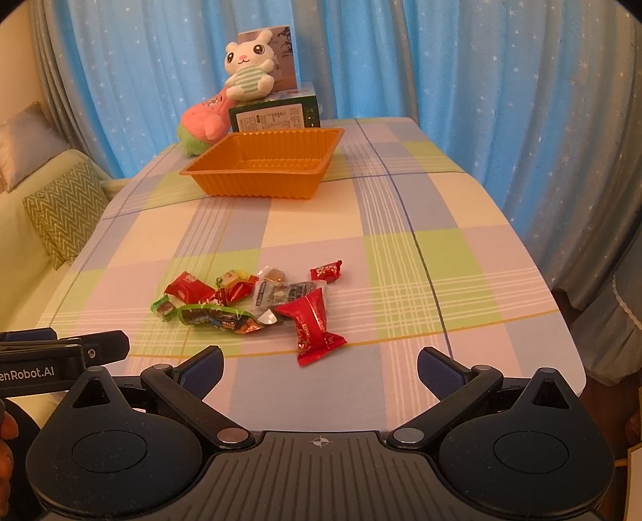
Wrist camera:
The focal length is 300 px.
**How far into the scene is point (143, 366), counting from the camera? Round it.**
That's 30 cm.

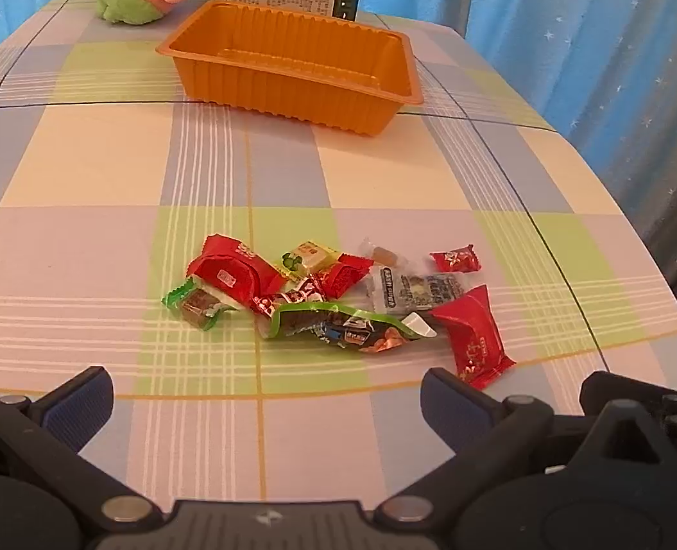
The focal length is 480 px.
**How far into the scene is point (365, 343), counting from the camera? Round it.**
That's 31 cm.

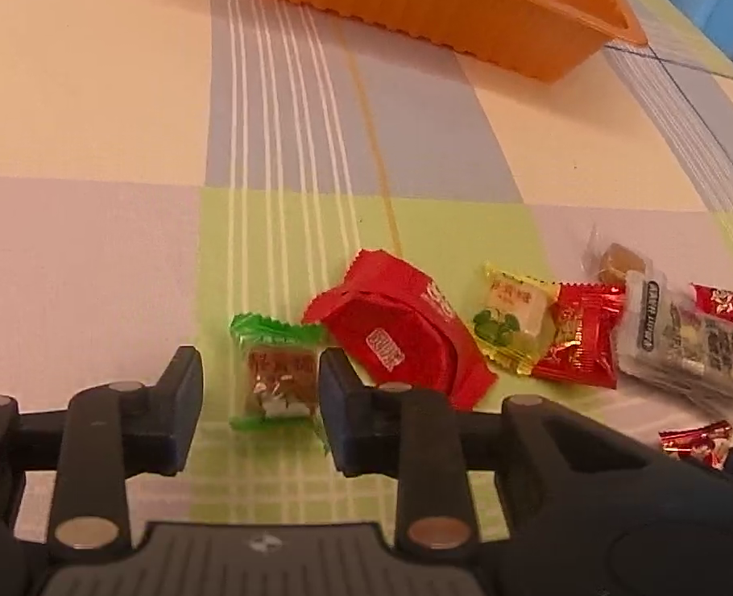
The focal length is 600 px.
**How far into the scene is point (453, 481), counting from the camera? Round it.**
That's 8 cm.

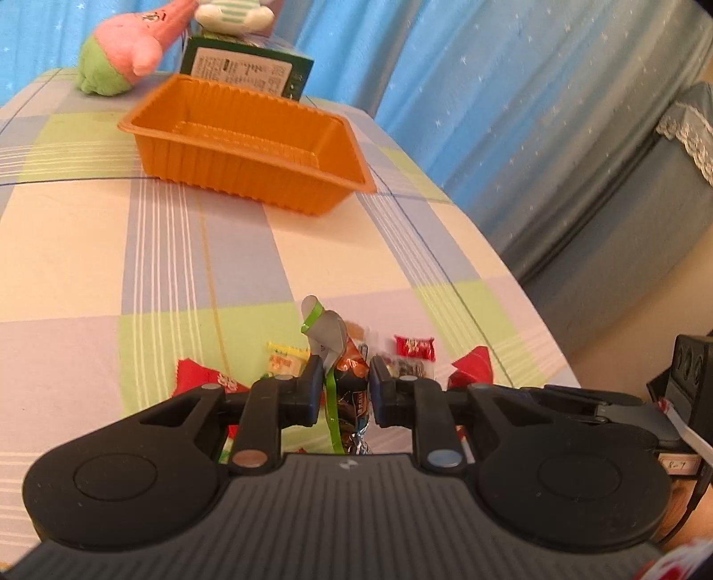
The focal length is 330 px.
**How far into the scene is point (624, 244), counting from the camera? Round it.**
That's 90 cm.

